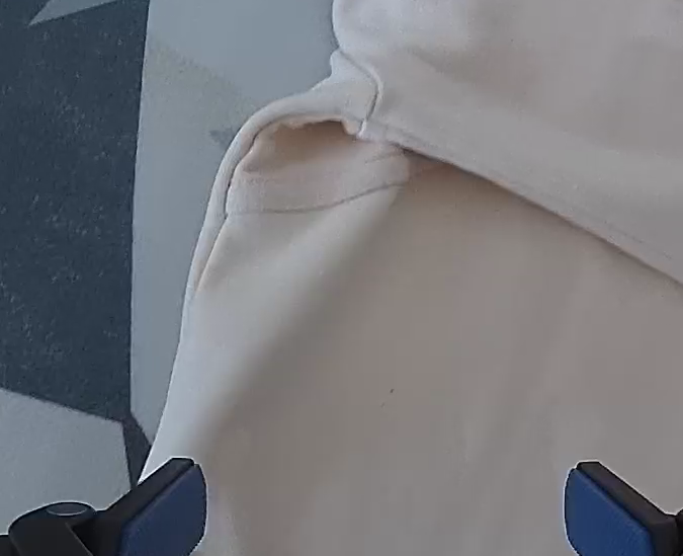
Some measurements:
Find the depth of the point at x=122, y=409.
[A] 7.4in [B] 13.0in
A
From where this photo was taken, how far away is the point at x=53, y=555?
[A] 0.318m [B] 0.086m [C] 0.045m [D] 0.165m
B
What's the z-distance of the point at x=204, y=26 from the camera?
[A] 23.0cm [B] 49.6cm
A
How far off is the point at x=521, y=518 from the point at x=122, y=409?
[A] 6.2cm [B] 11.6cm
B
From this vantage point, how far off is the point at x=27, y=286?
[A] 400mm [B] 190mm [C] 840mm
B
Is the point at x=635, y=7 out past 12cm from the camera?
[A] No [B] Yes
B
